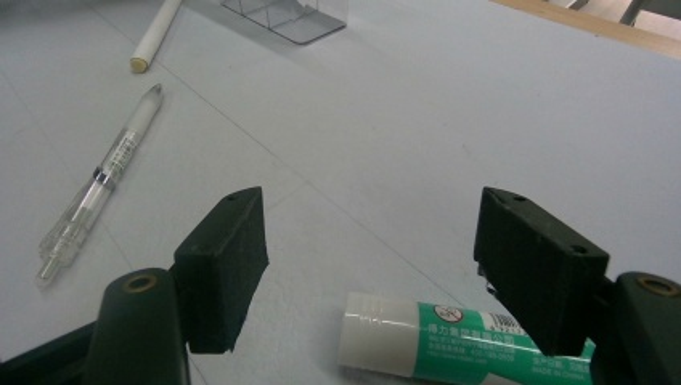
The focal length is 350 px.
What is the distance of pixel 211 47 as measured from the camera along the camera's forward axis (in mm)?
292

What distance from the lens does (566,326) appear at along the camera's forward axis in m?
0.068

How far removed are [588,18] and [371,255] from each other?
39.6 centimetres

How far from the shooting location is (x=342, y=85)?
25.4 centimetres

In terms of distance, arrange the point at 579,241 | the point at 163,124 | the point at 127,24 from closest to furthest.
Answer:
1. the point at 579,241
2. the point at 163,124
3. the point at 127,24

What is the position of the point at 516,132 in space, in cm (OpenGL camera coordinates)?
(11.3, 3.8, -22.2)

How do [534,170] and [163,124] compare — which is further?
[163,124]

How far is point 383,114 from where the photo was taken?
0.765 feet

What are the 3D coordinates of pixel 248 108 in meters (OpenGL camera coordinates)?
(-0.062, 0.057, -0.237)

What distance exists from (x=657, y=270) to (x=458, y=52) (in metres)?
0.204

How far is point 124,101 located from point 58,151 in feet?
0.178

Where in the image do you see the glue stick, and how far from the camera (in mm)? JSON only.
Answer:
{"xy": [418, 332], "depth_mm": 117}

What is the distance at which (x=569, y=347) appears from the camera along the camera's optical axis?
6.9 cm

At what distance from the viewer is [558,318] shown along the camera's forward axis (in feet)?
0.223

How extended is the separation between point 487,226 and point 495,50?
0.825ft

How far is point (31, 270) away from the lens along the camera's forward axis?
0.158 m

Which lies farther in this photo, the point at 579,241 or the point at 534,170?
the point at 534,170

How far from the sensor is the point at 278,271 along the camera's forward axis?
0.158 metres
